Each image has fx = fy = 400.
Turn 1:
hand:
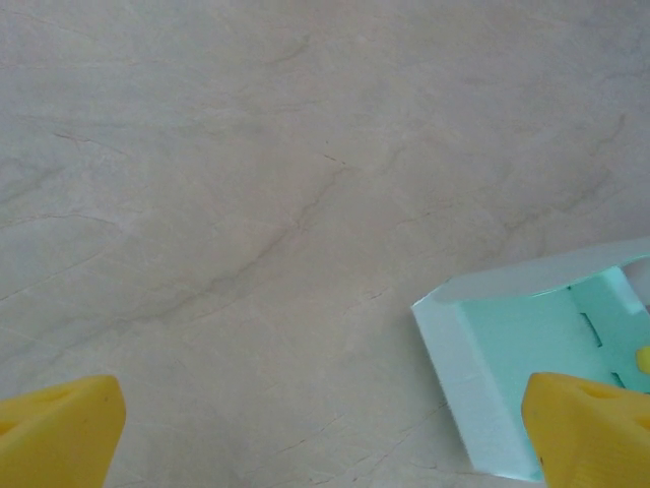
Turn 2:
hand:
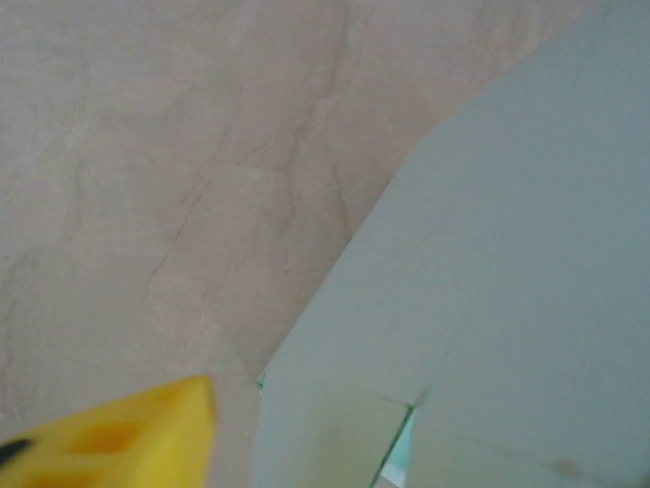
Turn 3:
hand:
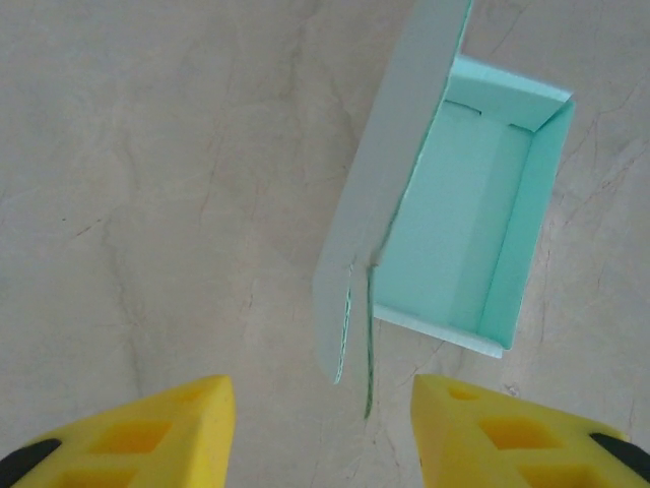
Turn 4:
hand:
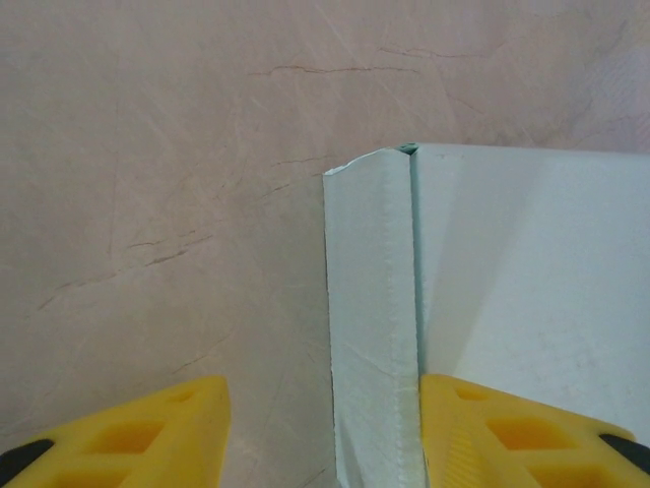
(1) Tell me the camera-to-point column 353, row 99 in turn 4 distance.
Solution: Maybe 0.132 metres.
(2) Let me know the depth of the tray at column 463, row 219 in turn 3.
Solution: About 0.250 metres.
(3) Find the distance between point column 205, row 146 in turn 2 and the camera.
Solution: Close to 0.229 metres.
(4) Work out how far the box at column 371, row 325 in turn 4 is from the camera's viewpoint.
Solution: About 0.097 metres from the camera.
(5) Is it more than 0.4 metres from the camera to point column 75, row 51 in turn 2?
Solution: no
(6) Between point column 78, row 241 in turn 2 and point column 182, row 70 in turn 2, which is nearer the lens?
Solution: Point column 78, row 241 in turn 2 is in front.
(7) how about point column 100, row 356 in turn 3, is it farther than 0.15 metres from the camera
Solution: yes
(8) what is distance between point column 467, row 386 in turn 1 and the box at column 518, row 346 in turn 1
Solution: 0.079 metres or so.
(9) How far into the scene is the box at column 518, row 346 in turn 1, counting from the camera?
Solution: I'd say 0.274 metres.
